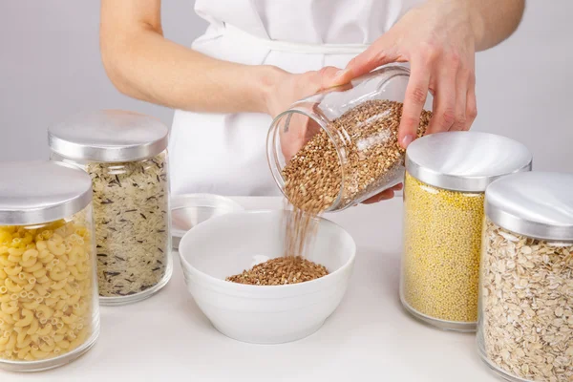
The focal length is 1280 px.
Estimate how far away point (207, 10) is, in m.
1.456
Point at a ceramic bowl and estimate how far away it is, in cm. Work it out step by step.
Location: (262, 302)
Edge pixels: (181, 264), (346, 288)
Size in pixels = √((346 − 181)² + (288 − 264)²) = 167 px
Real size ≈ 13.4 cm
Distance from the camera = focal length × real size ÷ size in pixels = 1280 × 13.4 ÷ 167 = 102.7 cm
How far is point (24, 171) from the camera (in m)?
1.013
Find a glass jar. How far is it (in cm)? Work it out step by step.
Location: (450, 222)
Edge pixels: (429, 323), (467, 132)
Size in pixels = √((467 − 429)² + (323 − 132)²) = 195 px
Real size ≈ 15.7 cm
Distance from the camera = focal length × real size ÷ size in pixels = 1280 × 15.7 ÷ 195 = 103.1 cm
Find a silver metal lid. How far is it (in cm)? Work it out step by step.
Location: (465, 159)
Edge pixels: (406, 161), (532, 158)
Size in pixels = √((532 − 406)² + (161 − 158)²) = 126 px
Real size ≈ 10.1 cm
Distance from the camera = focal length × real size ÷ size in pixels = 1280 × 10.1 ÷ 126 = 102.6 cm
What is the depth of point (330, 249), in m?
1.127
